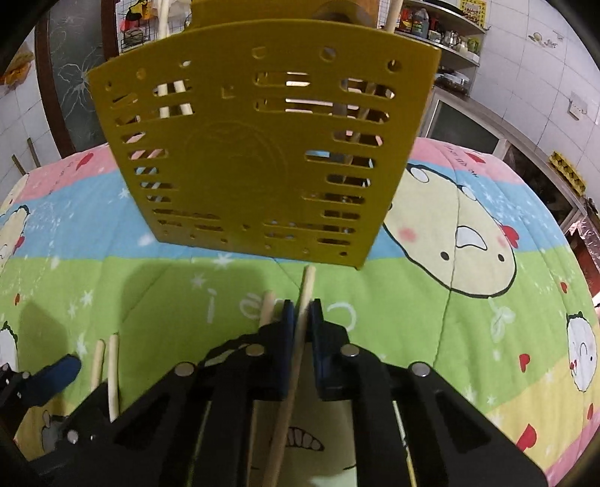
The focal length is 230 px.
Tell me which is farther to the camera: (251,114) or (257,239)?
(257,239)

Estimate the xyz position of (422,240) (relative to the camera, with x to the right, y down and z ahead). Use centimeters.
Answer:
(9.0, -0.4, 15.4)

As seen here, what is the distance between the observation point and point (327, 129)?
7.9 centimetres

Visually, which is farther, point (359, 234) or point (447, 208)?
point (447, 208)

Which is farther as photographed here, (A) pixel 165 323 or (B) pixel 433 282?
(B) pixel 433 282

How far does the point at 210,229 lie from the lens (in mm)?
131

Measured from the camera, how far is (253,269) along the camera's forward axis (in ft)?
0.451

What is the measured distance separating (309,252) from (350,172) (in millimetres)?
59

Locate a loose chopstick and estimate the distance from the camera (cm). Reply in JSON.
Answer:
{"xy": [267, 305], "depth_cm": 12.2}

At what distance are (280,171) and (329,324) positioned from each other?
71 mm

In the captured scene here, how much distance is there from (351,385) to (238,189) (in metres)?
0.096

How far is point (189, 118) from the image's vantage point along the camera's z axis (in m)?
0.076

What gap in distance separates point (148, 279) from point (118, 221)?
2.96 inches

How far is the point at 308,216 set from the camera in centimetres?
11.5

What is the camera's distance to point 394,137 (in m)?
0.077

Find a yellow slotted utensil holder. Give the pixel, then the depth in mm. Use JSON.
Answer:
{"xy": [263, 157], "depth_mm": 91}

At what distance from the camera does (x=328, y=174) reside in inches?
3.74

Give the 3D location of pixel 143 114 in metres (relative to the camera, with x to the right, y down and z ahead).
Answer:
(-0.069, -0.058, 0.072)

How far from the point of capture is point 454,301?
0.407ft
